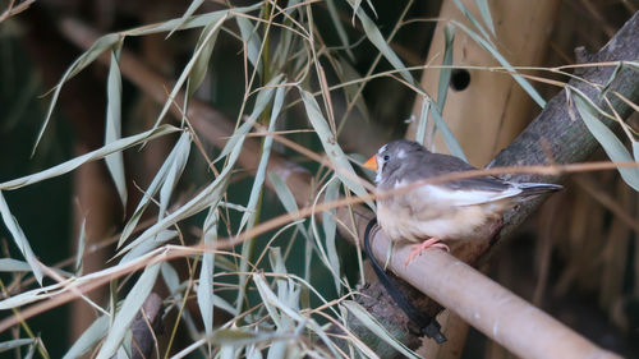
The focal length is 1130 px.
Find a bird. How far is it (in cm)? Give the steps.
Pixel: (437, 198)
Opposite edges: (376, 188), (560, 188)
Size in pixels = 560 - 376 = 184 px
Real size ≈ 9.0 cm
Distance from the camera = focal length * real size / size in pixels = 1130 * 9.0 / 184 = 55.3 cm
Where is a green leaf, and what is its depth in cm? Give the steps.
Pixel: (115, 125)
Opposite edges: (114, 46), (124, 208)
Size in pixels = sqrt((124 - 114)^2 + (208 - 46)^2) = 162 px
Real size ≈ 8.4 cm
Distance from the camera = focal length * real size / size in pixels = 1130 * 8.4 / 162 = 58.6 cm
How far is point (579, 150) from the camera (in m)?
0.60
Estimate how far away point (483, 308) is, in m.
0.45
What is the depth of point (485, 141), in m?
0.66
